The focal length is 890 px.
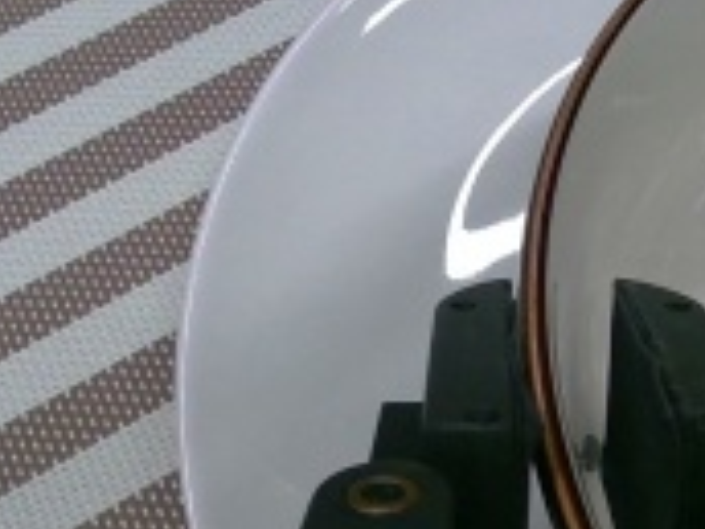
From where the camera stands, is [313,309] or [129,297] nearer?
[313,309]

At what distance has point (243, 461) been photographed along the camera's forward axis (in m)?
0.14

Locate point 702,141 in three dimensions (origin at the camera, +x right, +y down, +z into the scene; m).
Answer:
(0.047, -0.016, 0.114)

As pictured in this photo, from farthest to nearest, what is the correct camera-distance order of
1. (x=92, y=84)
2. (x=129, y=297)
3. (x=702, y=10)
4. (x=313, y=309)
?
(x=92, y=84), (x=129, y=297), (x=313, y=309), (x=702, y=10)

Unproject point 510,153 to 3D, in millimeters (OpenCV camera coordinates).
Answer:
(28, -19, 156)

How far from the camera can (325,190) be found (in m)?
0.15

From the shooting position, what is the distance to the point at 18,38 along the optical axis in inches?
7.78

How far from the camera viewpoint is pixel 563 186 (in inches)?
3.34

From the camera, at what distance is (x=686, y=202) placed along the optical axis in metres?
0.12

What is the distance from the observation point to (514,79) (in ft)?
0.52

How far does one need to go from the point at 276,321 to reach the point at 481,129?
1.94 inches

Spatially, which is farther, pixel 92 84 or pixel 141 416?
pixel 92 84

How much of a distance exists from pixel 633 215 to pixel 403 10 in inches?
2.64

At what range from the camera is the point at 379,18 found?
0.528 ft

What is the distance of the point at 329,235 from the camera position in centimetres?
15.1

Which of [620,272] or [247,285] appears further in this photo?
[247,285]

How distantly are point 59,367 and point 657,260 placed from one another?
104mm

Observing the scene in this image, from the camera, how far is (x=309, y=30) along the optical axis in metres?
0.16

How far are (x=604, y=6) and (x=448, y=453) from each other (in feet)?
0.38

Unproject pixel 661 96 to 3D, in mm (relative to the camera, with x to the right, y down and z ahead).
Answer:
(35, -19, 98)

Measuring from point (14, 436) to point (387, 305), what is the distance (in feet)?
0.22

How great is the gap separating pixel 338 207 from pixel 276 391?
3.3 centimetres

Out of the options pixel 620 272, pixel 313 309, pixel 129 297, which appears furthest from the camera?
pixel 129 297
